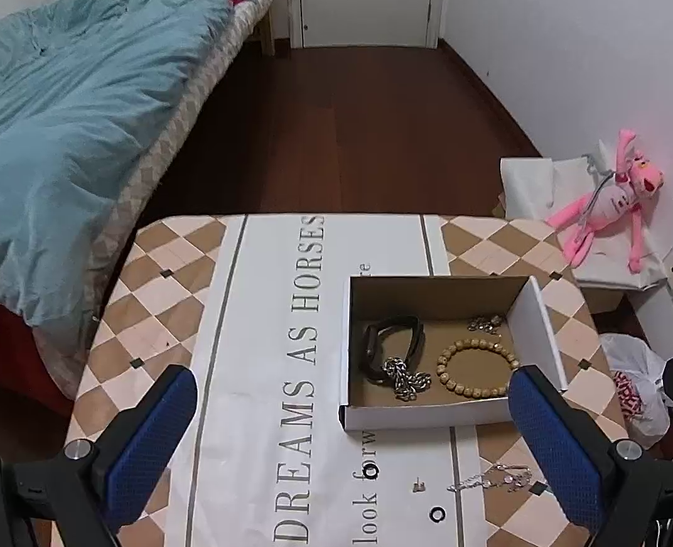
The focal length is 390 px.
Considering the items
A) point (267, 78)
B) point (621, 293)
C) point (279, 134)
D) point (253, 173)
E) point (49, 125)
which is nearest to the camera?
point (49, 125)

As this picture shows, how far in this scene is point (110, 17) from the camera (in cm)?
118.6

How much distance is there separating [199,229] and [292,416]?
0.28 m

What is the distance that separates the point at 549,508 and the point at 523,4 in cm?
158.1

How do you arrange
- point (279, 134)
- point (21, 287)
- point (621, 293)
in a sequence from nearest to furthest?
point (21, 287), point (621, 293), point (279, 134)

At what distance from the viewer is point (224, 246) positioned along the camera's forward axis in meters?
0.46

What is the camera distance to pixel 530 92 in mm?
1215

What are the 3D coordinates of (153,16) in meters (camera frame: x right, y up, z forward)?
(-0.581, 0.786, 0.900)

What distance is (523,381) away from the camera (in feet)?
0.33

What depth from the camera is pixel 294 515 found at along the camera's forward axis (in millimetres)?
273

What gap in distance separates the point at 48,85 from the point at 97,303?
2.050ft

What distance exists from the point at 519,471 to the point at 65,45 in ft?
5.82

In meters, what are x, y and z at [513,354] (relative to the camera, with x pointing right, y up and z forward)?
(0.179, -0.084, 0.358)

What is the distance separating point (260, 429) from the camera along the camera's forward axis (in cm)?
32.1

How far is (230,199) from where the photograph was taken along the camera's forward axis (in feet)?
3.96

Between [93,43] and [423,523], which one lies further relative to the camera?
[93,43]

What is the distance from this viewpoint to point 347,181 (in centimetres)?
125.5

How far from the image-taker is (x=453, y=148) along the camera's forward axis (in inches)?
54.59

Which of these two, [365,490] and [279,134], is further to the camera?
[279,134]

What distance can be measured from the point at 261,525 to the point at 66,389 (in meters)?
0.38

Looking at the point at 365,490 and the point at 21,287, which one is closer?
the point at 365,490

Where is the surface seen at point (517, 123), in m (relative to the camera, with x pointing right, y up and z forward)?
(0.745, 0.614, 1.374)

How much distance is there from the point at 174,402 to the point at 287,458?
0.24m
